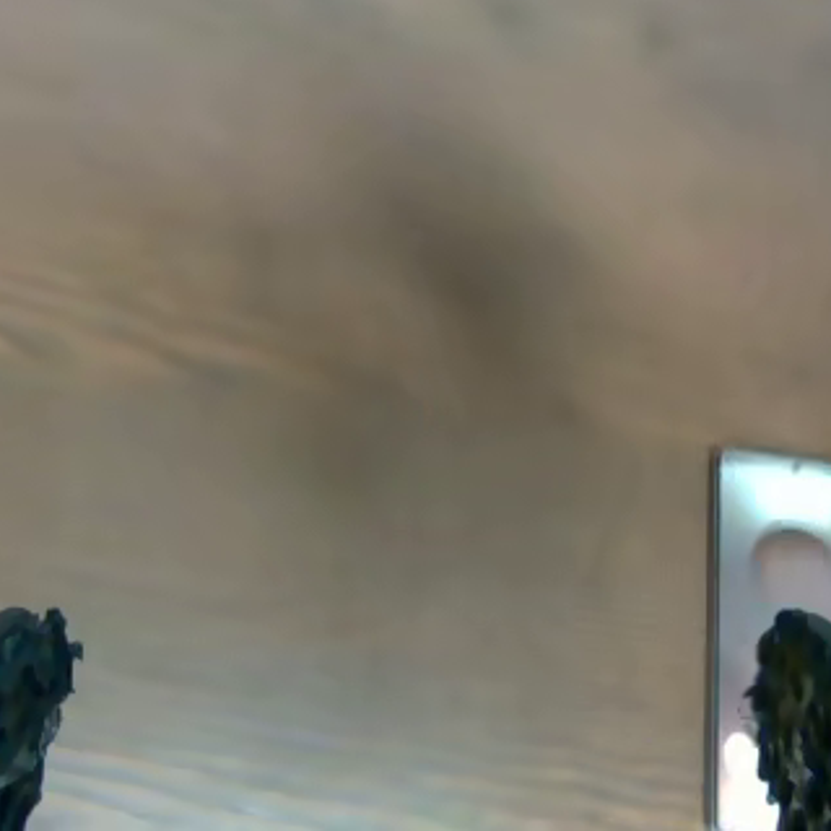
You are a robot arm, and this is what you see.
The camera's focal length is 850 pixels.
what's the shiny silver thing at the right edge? looks like a flat metal plate with a rounded hole
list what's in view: two dark gripper fingertips, a shiny metal plate with a cutout, wood-look surface
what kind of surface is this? brownish-grey wood-grain surface
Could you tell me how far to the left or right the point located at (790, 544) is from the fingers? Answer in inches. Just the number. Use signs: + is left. -7.1
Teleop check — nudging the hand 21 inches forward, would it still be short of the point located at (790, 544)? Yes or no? No.
